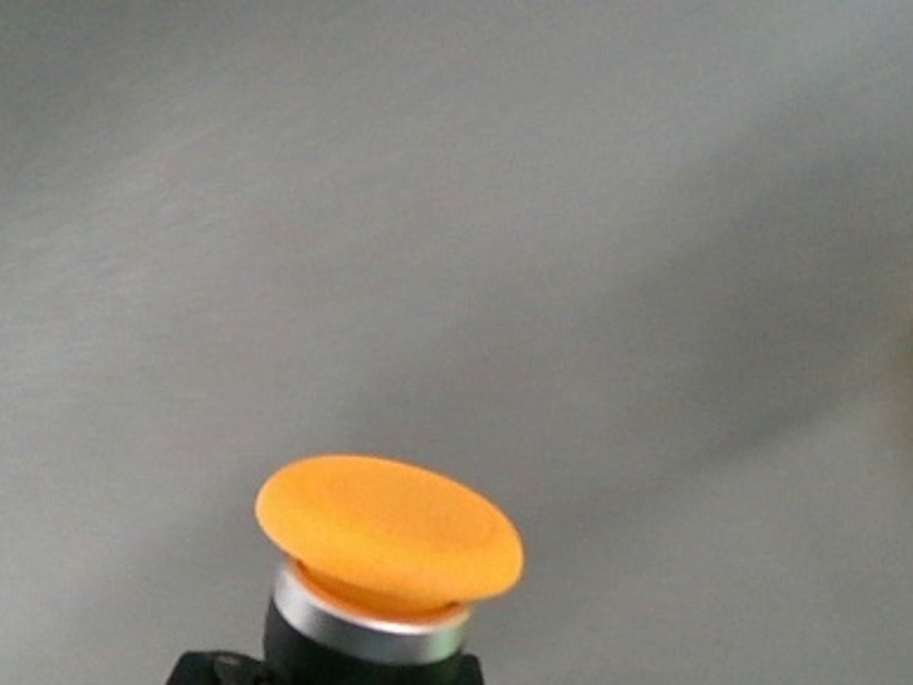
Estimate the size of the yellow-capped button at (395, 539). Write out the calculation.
Real size ≈ 3.8 cm
Edges: (260, 494), (518, 580)
Size in the image = √((518 − 260)² + (580 − 494)²) = 272 px
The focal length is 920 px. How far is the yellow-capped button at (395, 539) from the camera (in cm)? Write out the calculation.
Distance = focal length × real size / size in the image = 920 × 3.8 / 272 = 12.9 cm
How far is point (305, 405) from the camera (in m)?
0.29
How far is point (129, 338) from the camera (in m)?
0.29
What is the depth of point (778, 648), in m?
0.29
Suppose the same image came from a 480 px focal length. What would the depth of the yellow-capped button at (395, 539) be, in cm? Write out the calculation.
Distance = focal length × real size / size in the image = 480 × 3.8 / 272 = 6.7 cm
